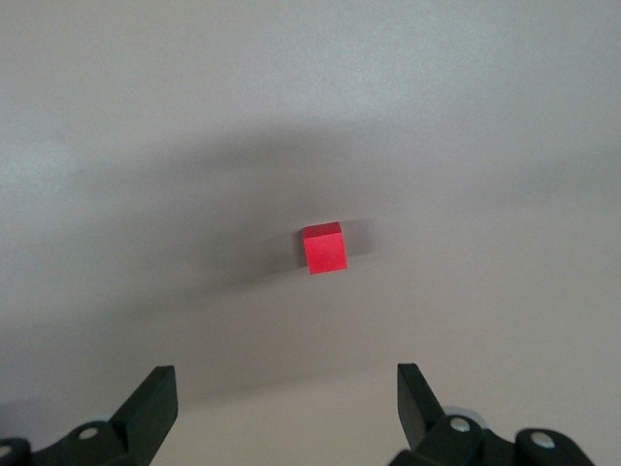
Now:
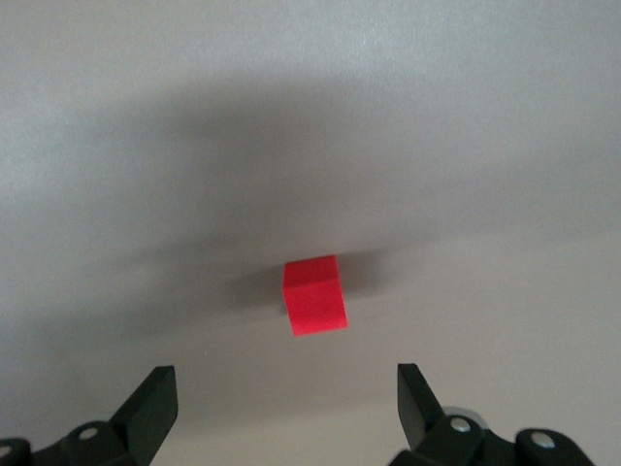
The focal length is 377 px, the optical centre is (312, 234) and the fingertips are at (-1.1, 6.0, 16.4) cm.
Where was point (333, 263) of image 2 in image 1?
[338, 226]
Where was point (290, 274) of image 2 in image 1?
[308, 232]
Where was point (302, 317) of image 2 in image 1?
[316, 259]
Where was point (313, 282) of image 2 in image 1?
[325, 234]
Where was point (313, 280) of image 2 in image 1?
[325, 233]
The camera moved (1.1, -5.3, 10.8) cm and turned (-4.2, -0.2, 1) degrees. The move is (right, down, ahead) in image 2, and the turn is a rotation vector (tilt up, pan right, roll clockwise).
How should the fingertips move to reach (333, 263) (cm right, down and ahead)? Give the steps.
Same point in image 1: (338, 226)
Lens distortion: small
Without the rotation = (338, 226) rotated by (4.2, 0.2, -1) degrees = (339, 198)
Shift in y = 198 - 263 = -65 px
Pixels from centre = 198 - 234 = -36 px
Depth = (focal length * move down - pixels from centre * move ahead) / shift = (377 * (-5.3) - (-36) * 10.8) / (-65) = (-1998.1 - (-388.8)) / (-65) = -1609.3 / (-65) = 24.8 cm
Right of the camera = (x - centre x) * depth / focal length = (333 - 312) * 24.8 / 377 = 1.4 cm
Down from the camera = (y - centre y) * depth / focal length = (263 - 234) * 24.8 / 377 = 1.9 cm
From the fingertips = (right, down, depth) - fingertips = (1.4, 1.9, 24.8) - (-1.1, 6.0, 16.4) = (2.5, -4.1, 8.4) cm
Between the fingers? no
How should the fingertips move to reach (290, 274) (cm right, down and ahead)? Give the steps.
Same point in image 1: (308, 232)
Lens distortion: small
Without the rotation = (308, 232) rotated by (4.2, 0.2, -1) degrees = (309, 204)
Shift in y = 204 - 274 = -70 px
Pixels from centre = 204 - 234 = -30 px
Depth = (focal length * move down - pixels from centre * move ahead) / shift = (377 * (-5.3) - (-30) * 10.8) / (-70) = (-1998.1 - (-324)) / (-70) = -1674.1 / (-70) = 23.9 cm
Right of the camera = (x - centre x) * depth / focal length = (290 - 312) * 23.9 / 377 = -1.4 cm
Down from the camera = (y - centre y) * depth / focal length = (274 - 234) * 23.9 / 377 = 2.5 cm
From the fingertips = (right, down, depth) - fingertips = (-1.4, 2.5, 23.9) - (-1.1, 6.0, 16.4) = (-0.3, -3.5, 7.5) cm
Between the fingers? no
